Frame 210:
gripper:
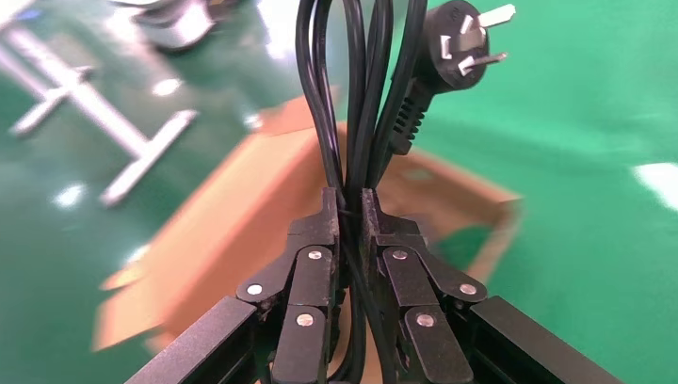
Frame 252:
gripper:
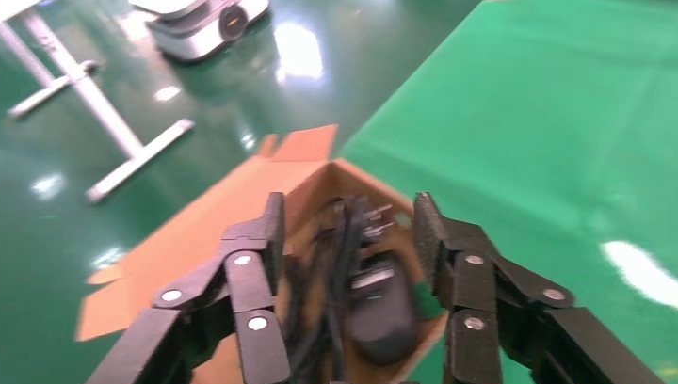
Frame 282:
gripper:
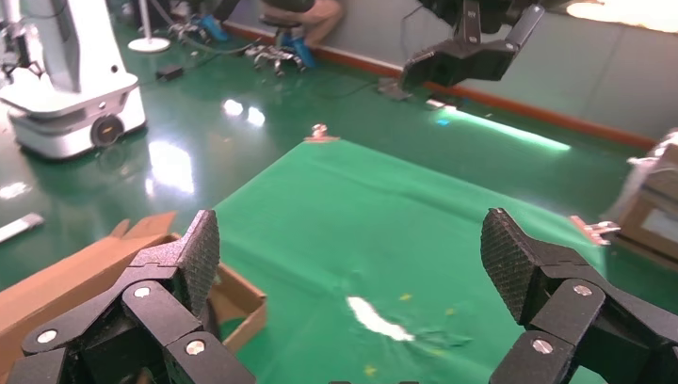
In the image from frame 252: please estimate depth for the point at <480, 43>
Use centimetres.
54.3 centimeters
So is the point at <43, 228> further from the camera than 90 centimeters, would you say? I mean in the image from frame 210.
yes
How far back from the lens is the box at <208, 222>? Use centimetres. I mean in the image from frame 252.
39.8 centimeters
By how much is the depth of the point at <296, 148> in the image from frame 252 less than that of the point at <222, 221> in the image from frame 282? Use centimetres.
18.8 centimeters
